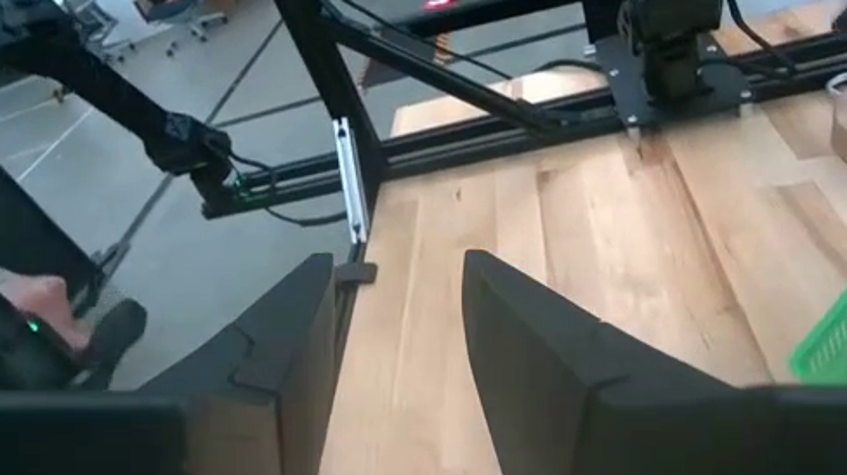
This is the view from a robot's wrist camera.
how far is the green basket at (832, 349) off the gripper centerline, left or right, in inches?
Approximately 11 inches to the right.
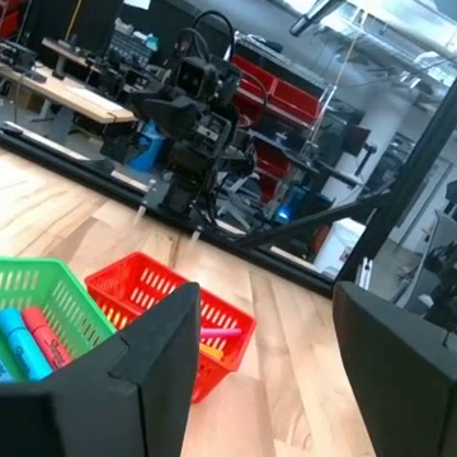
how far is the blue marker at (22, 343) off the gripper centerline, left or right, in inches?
Approximately 7 inches to the left.
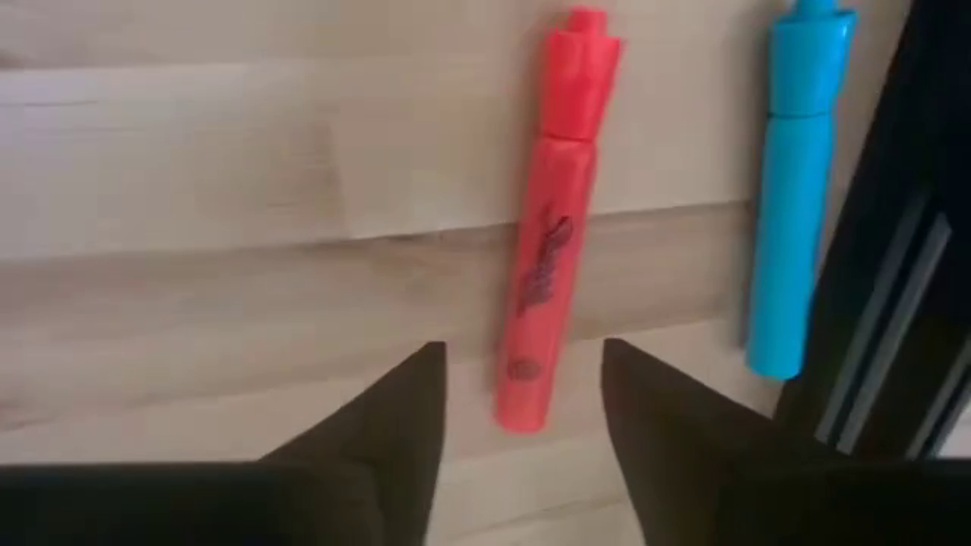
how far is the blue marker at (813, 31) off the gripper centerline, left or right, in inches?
Approximately 3 inches to the right.
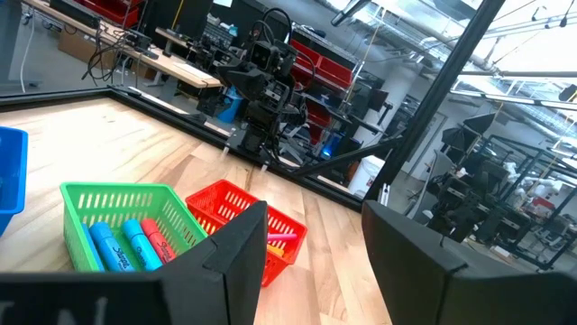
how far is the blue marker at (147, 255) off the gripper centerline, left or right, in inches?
Approximately 6 inches to the left.
